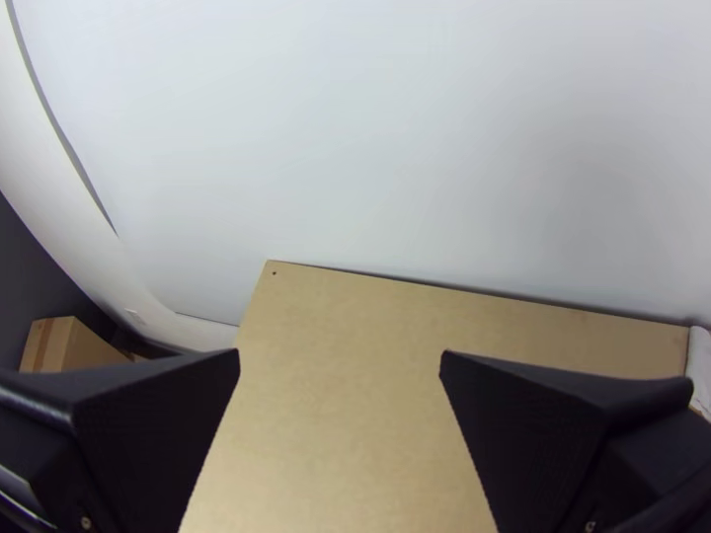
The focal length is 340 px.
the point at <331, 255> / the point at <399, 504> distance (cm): 41
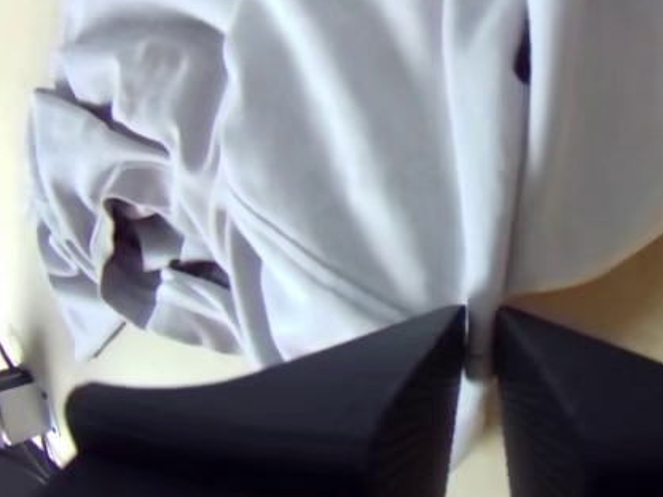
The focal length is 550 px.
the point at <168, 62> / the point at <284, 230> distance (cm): 12
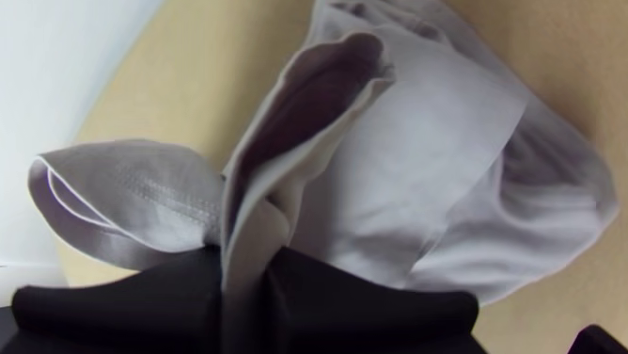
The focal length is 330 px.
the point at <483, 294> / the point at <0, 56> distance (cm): 49
